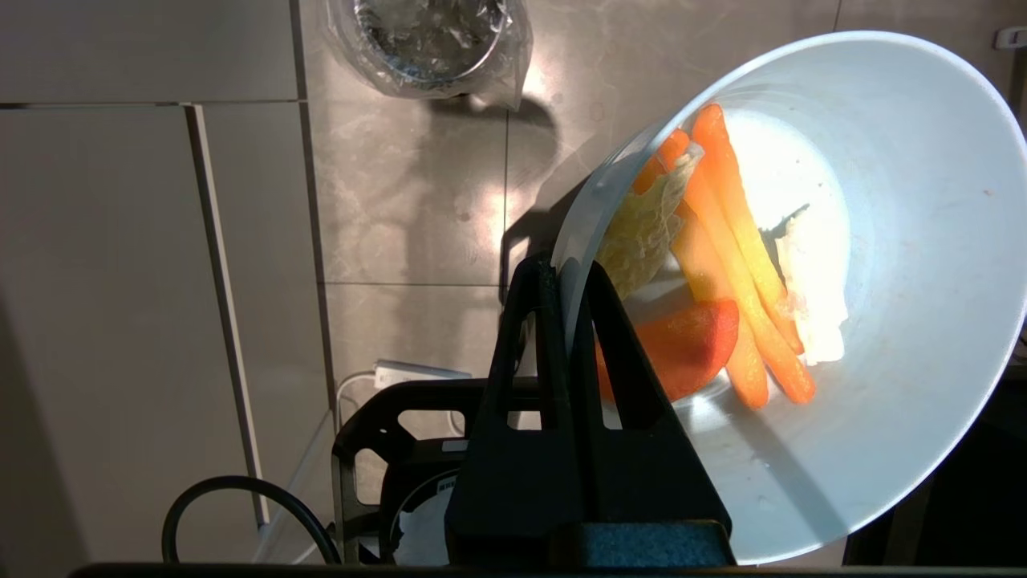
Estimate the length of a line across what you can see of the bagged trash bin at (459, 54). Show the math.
Physical size ≈ 25.9 cm
Endpoints: (336, 54), (529, 54)
Apparent size = 529 - 336 = 193 px
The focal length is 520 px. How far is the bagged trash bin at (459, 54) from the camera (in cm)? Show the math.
Depth = focal length · physical size / apparent size = 520 · 25.9 / 193 = 69.8 cm
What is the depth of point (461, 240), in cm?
105.2
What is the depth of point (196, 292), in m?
0.571
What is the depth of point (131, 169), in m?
0.461
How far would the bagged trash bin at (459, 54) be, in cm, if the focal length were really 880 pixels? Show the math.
Depth = focal length · physical size / apparent size = 880 · 25.9 / 193 = 118.1 cm
